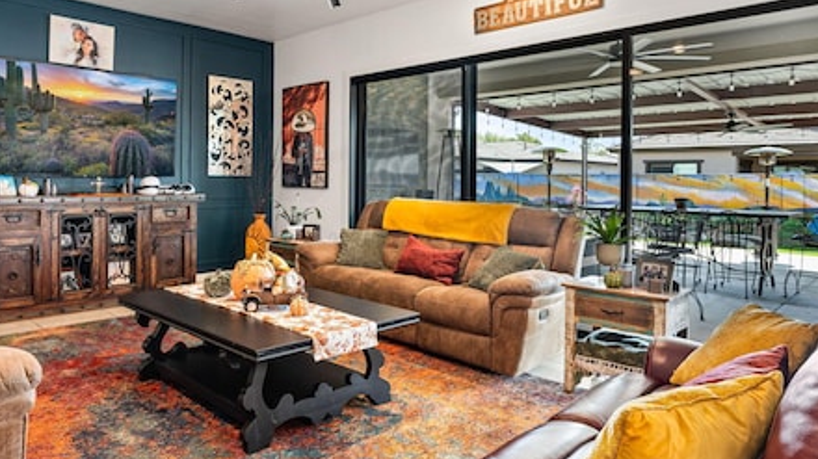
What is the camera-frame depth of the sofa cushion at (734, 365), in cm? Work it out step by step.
Edge pixels: (680, 385), (784, 379)
Physical size parallel to the image plane ≈ 24.8 cm
Size in the image = sqrt((784 - 680)^2 + (385 - 379)^2) = 104 px
Focal length ≈ 580 px
Depth = focal length * physical size / size in the image = 580 * 24.8 / 104 = 138.3 cm
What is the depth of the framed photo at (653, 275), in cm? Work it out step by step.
Edge pixels: (636, 269), (674, 269)
Physical size parallel to the image plane ≈ 20.5 cm
Size in the image = 674 - 636 = 38 px
Depth = focal length * physical size / size in the image = 580 * 20.5 / 38 = 312.9 cm
